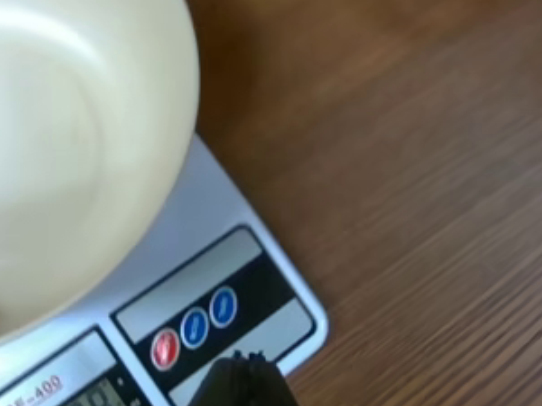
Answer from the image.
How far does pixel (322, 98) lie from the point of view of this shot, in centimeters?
29.6cm
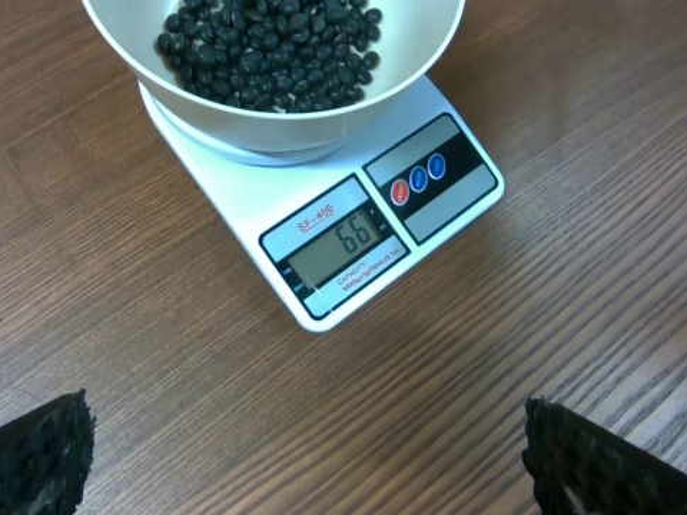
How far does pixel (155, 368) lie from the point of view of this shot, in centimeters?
24.2cm
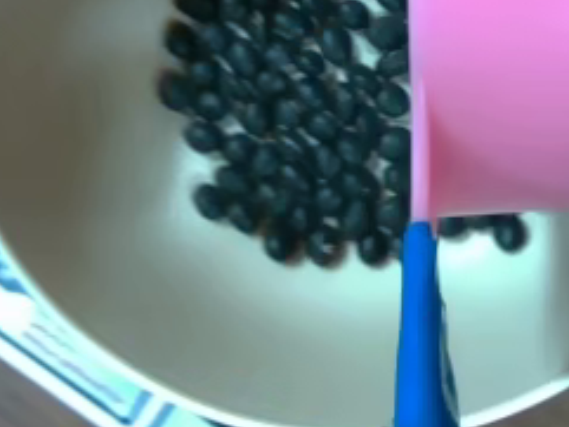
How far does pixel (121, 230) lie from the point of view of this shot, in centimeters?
19.4cm
